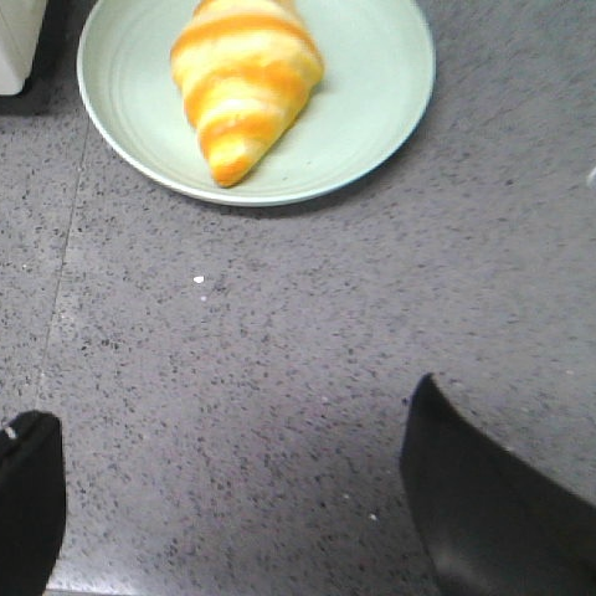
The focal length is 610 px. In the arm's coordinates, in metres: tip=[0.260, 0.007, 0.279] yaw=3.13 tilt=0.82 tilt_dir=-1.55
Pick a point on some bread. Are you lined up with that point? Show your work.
Bread: at (247, 61)
Going straight down, the gripper lands at: (248, 530)
Gap right in the picture ~ 0.009 m
Gap up in the picture ~ 0.217 m
Picture right, in the arm's axes = (cos(yaw), sin(yaw)) = (cos(3.13), sin(3.13)) = (-1.000, 0.012)
Picture up, in the arm's axes = (-sin(yaw), cos(yaw)) = (-0.012, -1.000)
Move = gap right * picture right + gap up * picture up = 0.009 * (-1.000, 0.012) + 0.217 * (-0.012, -1.000) = (-0.012, -0.217) m
Target = tip + move = (0.260, 0.007) + (-0.012, -0.217) = (0.248, -0.210) m
Length of the move = sqrt((-0.012)**2 + (-0.217)**2) = 0.217 m
Lined up (within 0.02 m)? 0.217 >= 0.02, so no
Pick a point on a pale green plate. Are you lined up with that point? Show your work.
Pale green plate: at (368, 104)
Going straight down, the gripper lands at: (248, 530)
Gap right in the picture ~ 0.076 m
Gap up in the picture ~ 0.221 m
Picture right, in the arm's axes = (cos(yaw), sin(yaw)) = (cos(3.13), sin(3.13)) = (-1.000, 0.012)
Picture up, in the arm's axes = (-sin(yaw), cos(yaw)) = (-0.012, -1.000)
Move = gap right * picture right + gap up * picture up = 0.076 * (-1.000, 0.012) + 0.221 * (-0.012, -1.000) = (-0.079, -0.220) m
Target = tip + move = (0.260, 0.007) + (-0.079, -0.220) = (0.181, -0.213) m
Length of the move = sqrt((-0.079)**2 + (-0.220)**2) = 0.234 m
Lined up (within 0.02 m)? 0.234 >= 0.02, so no
